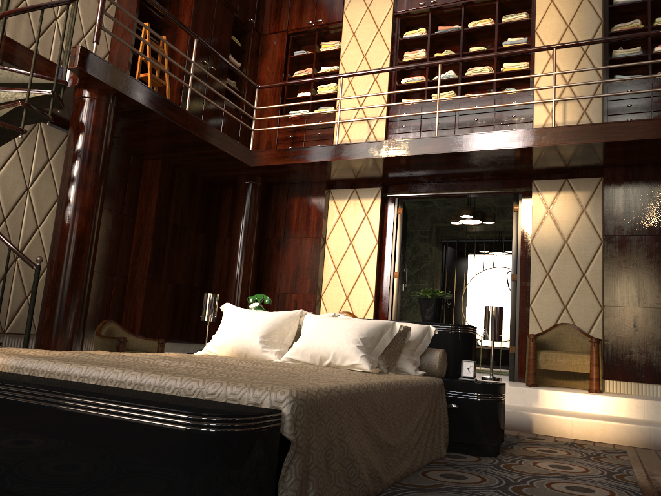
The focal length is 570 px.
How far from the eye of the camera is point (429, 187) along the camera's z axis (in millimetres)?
5915

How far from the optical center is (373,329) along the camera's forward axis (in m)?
2.73

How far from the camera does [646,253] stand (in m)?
4.78

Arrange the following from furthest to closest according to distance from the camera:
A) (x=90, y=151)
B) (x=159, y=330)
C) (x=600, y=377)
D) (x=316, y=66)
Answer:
1. (x=316, y=66)
2. (x=159, y=330)
3. (x=600, y=377)
4. (x=90, y=151)

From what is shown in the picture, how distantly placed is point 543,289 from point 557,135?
1387mm

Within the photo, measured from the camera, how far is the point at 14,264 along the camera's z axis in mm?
4598

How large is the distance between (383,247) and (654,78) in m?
2.94

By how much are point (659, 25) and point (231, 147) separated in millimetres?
4140

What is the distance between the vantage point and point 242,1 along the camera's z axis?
263 inches

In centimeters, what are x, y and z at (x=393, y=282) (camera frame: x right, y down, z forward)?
(65, 36, 593)

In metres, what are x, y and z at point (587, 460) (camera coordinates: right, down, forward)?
(1.34, 1.10, 2.97)

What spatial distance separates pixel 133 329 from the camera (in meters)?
5.56

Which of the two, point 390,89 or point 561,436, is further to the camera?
point 390,89

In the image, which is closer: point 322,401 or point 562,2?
point 322,401

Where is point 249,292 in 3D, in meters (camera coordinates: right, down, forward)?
(-0.85, 0.47, 6.00)

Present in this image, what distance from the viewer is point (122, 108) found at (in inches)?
178

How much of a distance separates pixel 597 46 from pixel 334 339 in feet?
14.1

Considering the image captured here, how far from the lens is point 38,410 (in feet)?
4.87

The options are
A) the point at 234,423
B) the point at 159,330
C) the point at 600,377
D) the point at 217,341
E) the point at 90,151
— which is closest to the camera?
the point at 234,423

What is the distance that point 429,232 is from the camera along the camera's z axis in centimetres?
736

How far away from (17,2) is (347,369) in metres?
4.13

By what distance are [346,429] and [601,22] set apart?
16.9 ft

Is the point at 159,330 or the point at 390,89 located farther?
the point at 390,89
